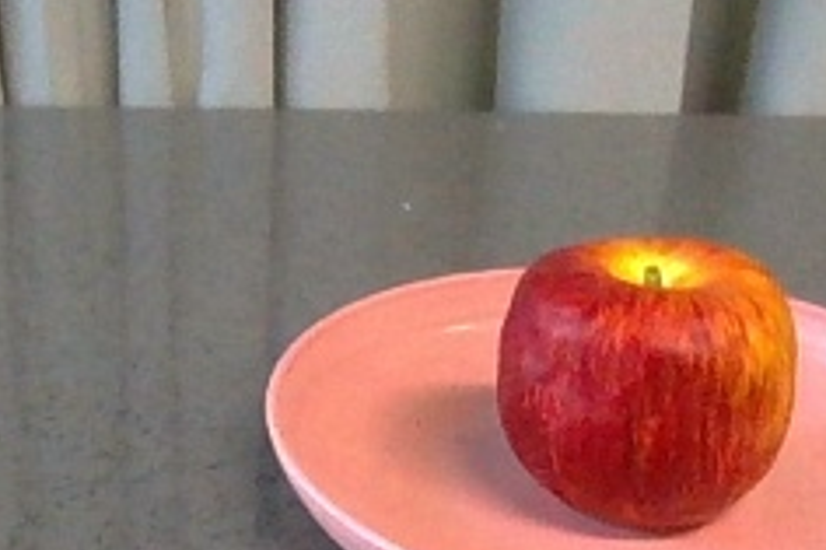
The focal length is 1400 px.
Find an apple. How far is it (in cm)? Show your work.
Position in the image: (645, 380)
Endpoints: (498, 383), (792, 383)
Apparent size = 792 - 498 = 294 px
Physical size: about 6.7 cm
Distance = focal length * physical size / apparent size = 1400 * 6.7 / 294 = 31.9 cm
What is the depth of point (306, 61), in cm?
70.6
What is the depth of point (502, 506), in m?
0.359
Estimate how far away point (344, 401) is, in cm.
38.7
